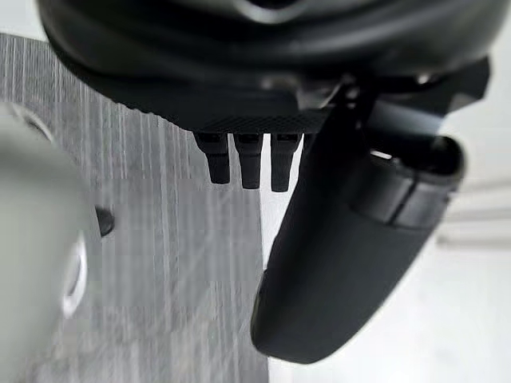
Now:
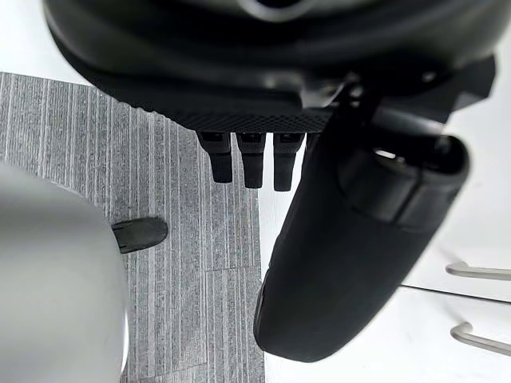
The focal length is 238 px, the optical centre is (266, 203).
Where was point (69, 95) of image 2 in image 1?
hidden
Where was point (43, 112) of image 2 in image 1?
[56, 80]
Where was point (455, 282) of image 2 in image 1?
hidden
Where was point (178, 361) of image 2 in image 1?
[192, 315]
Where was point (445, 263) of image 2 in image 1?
hidden
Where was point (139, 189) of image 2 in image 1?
[150, 157]
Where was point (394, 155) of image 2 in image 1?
on the gripper
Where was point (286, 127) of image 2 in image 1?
on the gripper
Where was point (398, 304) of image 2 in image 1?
hidden
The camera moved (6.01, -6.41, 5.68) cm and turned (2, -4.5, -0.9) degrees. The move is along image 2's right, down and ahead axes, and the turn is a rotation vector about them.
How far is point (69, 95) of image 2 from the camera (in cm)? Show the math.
Same point in image 1: hidden, so can't triangulate
Depth ~ 51.7 cm
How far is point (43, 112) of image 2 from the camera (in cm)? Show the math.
Same point in image 1: (56, 80)
Lens distortion: small
Corrected for the turn = (56, 80) rotated by (-2, 4.5, 0.9) degrees = (92, 95)
Disparity in x = 92 - 43 = 49 px
Pixels from centre = 92 - 266 = -174 px
Depth = (focal length * move right - pixels from centre * move ahead) / disparity = (238 * 6.01 - (-174) * 5.68) / 49 = (1430.38 - (-988.32)) / 49 = 2418.7 / 49 = 49.4 cm
